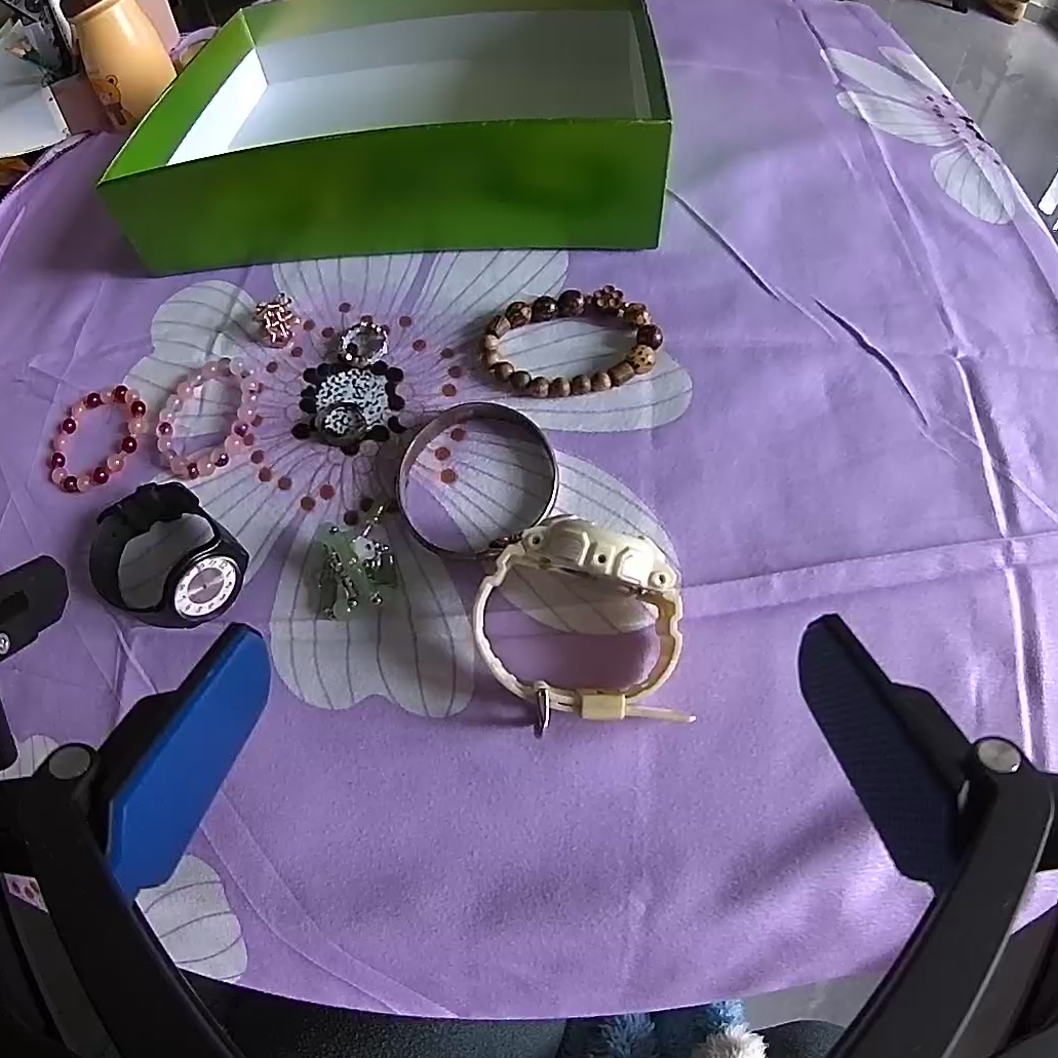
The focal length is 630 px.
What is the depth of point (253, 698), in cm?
9.9
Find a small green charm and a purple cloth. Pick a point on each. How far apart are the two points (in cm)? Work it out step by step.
Small green charm: at (356, 565), depth: about 20.6 cm
Purple cloth: at (887, 422), depth: about 23.8 cm
Gap across the image: about 21.5 cm
Depth gap = 23.8 - 20.6 = 3.2 cm
Straight-line distance = sqrt(gap across the image^2 + depth gap^2) = sqrt(21.5^2 + 3.2^2) = 21.7 cm
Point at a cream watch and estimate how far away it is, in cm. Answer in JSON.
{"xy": [574, 547], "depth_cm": 18.0}
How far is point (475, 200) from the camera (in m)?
0.262
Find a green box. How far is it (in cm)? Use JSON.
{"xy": [494, 107], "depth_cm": 35.1}
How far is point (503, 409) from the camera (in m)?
0.242
